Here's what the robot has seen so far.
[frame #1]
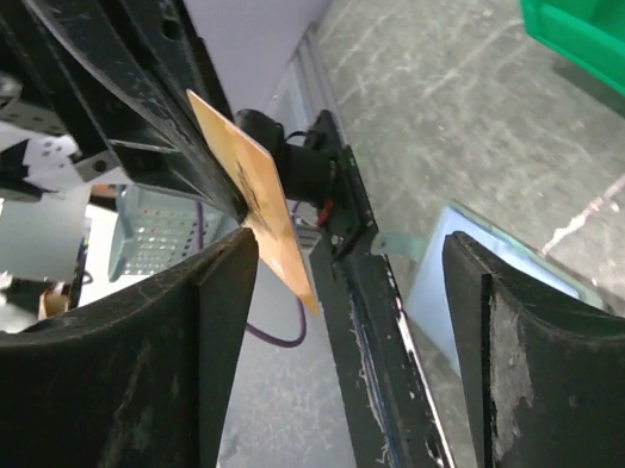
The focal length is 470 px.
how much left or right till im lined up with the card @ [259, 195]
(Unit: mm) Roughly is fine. left 33
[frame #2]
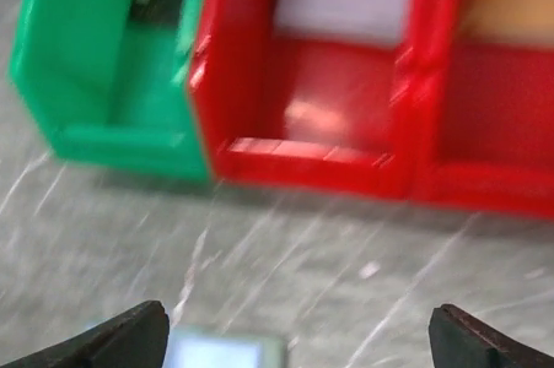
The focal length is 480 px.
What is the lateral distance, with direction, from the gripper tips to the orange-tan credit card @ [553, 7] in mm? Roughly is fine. right 142
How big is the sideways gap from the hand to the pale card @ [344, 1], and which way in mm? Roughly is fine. right 20
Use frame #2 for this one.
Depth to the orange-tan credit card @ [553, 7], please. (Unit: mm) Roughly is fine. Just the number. 282
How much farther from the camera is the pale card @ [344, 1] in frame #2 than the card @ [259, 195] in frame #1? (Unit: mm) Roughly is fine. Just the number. 144
